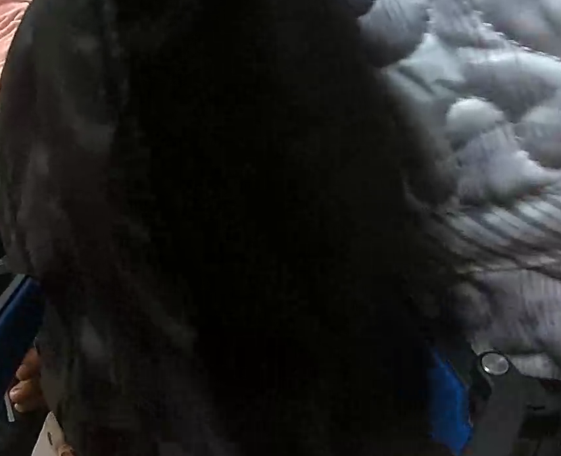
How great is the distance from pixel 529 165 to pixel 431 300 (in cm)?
5.9

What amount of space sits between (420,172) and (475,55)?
1.67 inches

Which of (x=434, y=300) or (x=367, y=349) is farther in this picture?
(x=434, y=300)

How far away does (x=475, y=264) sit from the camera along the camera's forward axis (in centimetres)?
12.5

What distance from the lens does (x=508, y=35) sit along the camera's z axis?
0.309 ft

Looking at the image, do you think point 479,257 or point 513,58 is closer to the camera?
point 513,58

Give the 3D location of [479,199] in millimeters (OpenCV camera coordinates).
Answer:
(64, -7, 118)

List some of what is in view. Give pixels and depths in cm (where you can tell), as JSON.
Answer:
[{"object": "pants", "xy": [217, 158]}, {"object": "bed", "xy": [533, 0], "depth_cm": 8.4}]

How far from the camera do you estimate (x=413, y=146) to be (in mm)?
129

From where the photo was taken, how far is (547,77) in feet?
0.294

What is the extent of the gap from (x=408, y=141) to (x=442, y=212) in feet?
0.087

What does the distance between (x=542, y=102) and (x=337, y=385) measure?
0.098 metres

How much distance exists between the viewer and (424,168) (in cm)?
12.8

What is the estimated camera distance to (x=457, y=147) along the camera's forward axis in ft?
0.388

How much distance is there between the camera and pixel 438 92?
118 mm

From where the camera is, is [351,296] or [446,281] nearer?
[351,296]

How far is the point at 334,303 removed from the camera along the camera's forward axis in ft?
0.352

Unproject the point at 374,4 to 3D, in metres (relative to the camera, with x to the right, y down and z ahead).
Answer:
(0.036, -0.075, 0.123)
